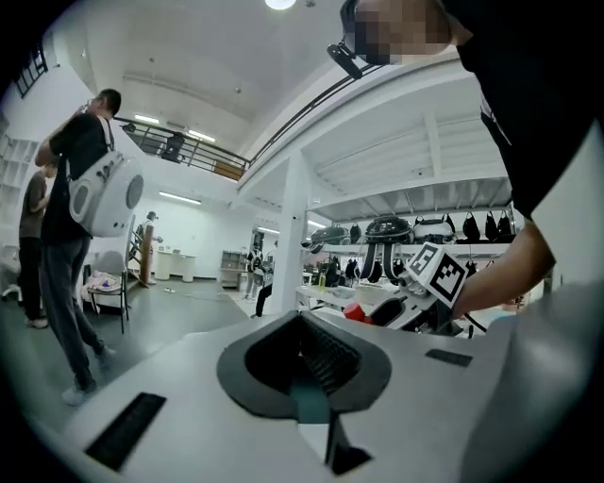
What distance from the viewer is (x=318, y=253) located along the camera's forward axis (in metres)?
1.258

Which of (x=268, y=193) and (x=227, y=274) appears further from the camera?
(x=227, y=274)

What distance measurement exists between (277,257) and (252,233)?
14.050ft

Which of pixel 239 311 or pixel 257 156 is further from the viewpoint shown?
pixel 257 156

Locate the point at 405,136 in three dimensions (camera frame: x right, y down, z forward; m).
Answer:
(1.328, -1.344, 1.315)

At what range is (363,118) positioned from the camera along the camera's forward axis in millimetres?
1057

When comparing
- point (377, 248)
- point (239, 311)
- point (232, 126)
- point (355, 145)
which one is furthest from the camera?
point (232, 126)

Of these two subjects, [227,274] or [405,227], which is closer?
[405,227]

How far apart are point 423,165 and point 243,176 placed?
364.5 centimetres

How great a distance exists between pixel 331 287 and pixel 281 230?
849mm

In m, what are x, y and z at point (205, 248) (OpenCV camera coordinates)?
(-3.176, 0.222, 4.231)

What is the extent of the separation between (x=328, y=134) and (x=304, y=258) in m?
1.411

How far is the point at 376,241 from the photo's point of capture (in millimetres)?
876

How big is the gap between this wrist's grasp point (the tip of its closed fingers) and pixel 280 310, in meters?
1.450

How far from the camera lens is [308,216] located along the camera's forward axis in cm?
163.0

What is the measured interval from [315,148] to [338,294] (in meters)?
1.694

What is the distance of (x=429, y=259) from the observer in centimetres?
16.0

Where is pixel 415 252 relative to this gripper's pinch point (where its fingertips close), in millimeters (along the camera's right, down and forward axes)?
(673, 9, 599)

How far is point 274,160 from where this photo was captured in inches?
84.77

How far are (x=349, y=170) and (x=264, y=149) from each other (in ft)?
7.784

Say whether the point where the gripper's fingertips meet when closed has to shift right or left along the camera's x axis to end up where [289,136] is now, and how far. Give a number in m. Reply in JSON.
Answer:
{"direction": "left", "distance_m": 0.168}

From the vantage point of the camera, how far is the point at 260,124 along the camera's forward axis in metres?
4.219

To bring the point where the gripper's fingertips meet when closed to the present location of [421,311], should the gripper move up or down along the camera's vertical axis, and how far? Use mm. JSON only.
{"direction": "down", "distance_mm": 41}

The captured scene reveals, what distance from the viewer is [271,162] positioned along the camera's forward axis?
222.4 cm

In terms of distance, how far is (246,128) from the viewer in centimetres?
476.5

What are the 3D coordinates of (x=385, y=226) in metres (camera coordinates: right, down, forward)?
(0.572, -0.102, 0.874)

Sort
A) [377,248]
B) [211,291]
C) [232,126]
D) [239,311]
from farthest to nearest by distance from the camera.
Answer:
1. [232,126]
2. [211,291]
3. [239,311]
4. [377,248]
